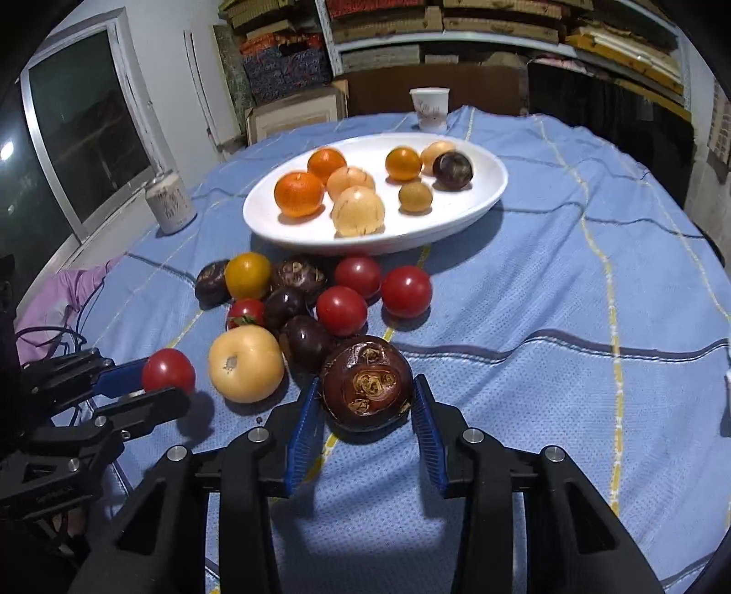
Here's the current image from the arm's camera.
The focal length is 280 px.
Question: Which one is more distant from the lens: the surface at (x=516, y=402) or the surface at (x=444, y=509)? Tell me briefly.
Answer: Probably the surface at (x=516, y=402).

Question: Please determine how far apart the surface at (x=536, y=362) and the surface at (x=381, y=495) are. No need to be exact. Tell me briefly.
Answer: Straight line: 0.10 m.

Question: distance camera the surface at (x=381, y=495)
No need to be exact. Tell me briefly.
Answer: Close to 0.10 m.

Question: Estimate depth: the surface at (x=324, y=514). No need to be exact. Tell me briefly.
Answer: It's about 0.10 m away.

Question: How much further away from here is the surface at (x=480, y=255) than the surface at (x=461, y=395)? No need to be exact. Tell me briefly.
Answer: The gap is 0.07 m.

Question: Check: the surface at (x=536, y=362) nearer than 0.08 m to camera?
Answer: No

Question: From the surface at (x=480, y=255), how far is the surface at (x=324, y=514)? No need to be exact. Tell me briefly.
Answer: Around 0.19 m, point to point.

Question: I'm wondering how far the surface at (x=516, y=402) is from the surface at (x=461, y=395). No need to be exact. Tell me briefly.
Answer: Roughly 0.03 m in a straight line.

